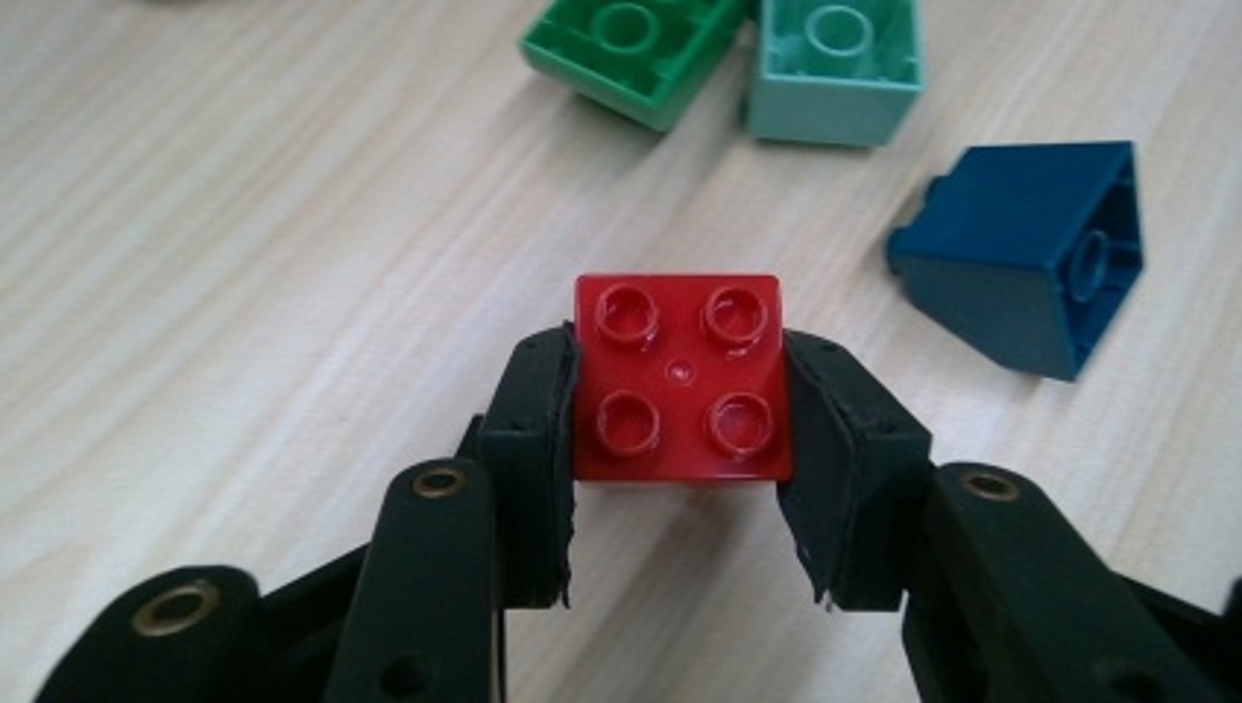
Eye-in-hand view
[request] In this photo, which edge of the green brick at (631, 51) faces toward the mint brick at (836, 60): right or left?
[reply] Right
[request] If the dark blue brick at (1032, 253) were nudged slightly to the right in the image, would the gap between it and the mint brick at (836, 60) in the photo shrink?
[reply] No
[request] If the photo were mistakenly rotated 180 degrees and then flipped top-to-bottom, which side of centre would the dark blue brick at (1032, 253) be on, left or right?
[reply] Left
